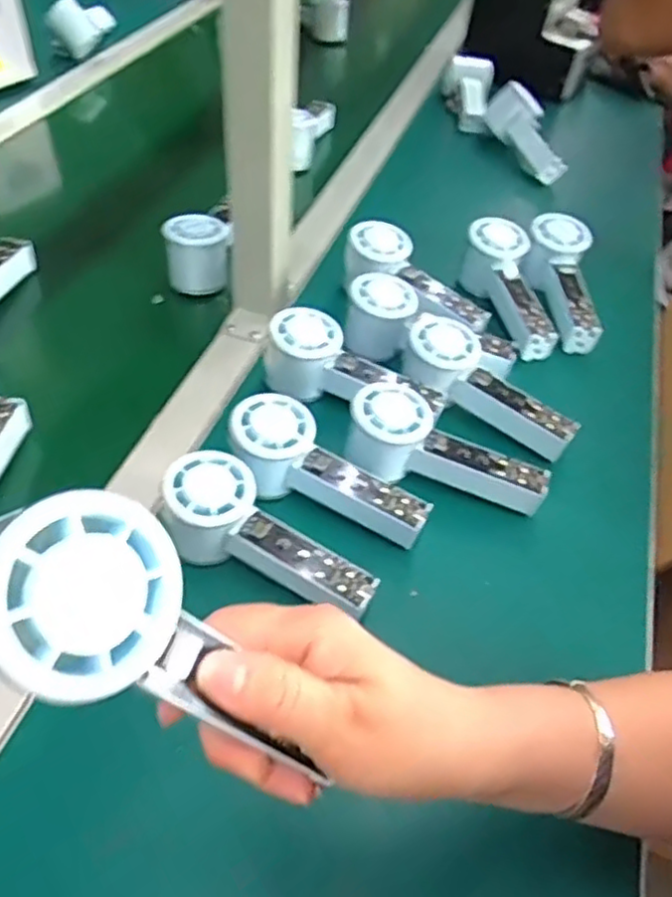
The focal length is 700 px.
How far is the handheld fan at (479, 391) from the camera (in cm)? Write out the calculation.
Endpoints: (406, 332), (576, 434)
True size: about 16.3 cm
Apparent size = sqrt((576 - 406)^2 + (434 - 332)^2) = 198 px
Distance from the camera = focal length * true size / apparent size = 700 * 16.3 / 198 = 57.6 cm
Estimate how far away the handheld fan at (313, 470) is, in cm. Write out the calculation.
Endpoints: (233, 408), (410, 548)
True size: about 16.2 cm
Apparent size = sqrt((410 - 233)^2 + (548 - 408)^2) = 226 px
Distance from the camera = focal length * true size / apparent size = 700 * 16.2 / 226 = 50.2 cm
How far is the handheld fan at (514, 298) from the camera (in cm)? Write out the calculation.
Endpoints: (485, 216), (528, 362)
True size: about 14.8 cm
Apparent size = sqrt((528 - 485)^2 + (362 - 216)^2) = 152 px
Distance from the camera = focal length * true size / apparent size = 700 * 14.8 / 152 = 68.2 cm
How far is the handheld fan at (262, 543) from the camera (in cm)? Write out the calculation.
Endpoints: (176, 460), (360, 620)
True size: about 16.1 cm
Apparent size = sqrt((360 - 176)^2 + (620 - 460)^2) = 244 px
Distance from the camera = focal length * true size / apparent size = 700 * 16.1 / 244 = 46.2 cm
